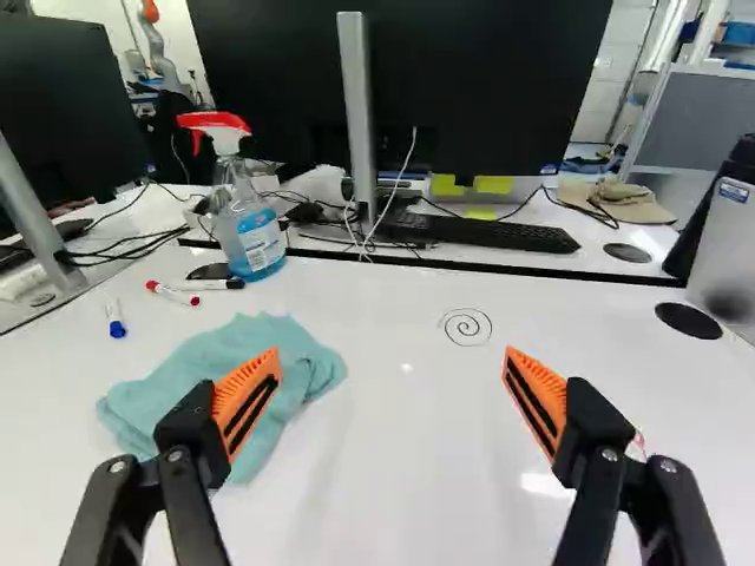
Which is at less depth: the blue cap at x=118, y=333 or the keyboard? The blue cap.
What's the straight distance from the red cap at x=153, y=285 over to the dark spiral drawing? 21.0 inches.
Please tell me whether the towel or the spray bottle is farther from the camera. The spray bottle.
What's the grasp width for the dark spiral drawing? 2.9 inches.
